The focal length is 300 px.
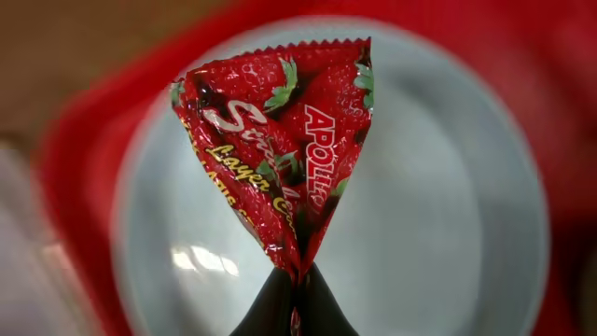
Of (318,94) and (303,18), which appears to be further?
(303,18)

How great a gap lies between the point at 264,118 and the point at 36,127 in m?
0.15

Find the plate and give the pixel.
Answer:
(448, 243)

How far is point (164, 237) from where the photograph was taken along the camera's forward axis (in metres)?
0.15

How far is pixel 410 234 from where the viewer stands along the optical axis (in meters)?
0.15

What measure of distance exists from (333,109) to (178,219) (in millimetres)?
102

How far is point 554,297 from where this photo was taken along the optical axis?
0.487 ft

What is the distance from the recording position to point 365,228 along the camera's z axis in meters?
0.15

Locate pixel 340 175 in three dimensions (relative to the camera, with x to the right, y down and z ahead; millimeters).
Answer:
(12, 2, 88)

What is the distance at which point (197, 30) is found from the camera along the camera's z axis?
0.487 ft

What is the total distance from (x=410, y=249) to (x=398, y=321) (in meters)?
0.04

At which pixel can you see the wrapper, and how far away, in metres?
(280,149), 0.086 metres

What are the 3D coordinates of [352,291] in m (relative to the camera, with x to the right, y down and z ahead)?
(0.026, 0.061, 0.150)

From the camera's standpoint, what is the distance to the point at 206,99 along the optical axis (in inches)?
3.34

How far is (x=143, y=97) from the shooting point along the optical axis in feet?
0.51

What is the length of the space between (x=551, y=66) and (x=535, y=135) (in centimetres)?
3.7

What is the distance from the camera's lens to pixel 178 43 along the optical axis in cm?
14.8

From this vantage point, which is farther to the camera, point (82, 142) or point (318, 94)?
point (82, 142)
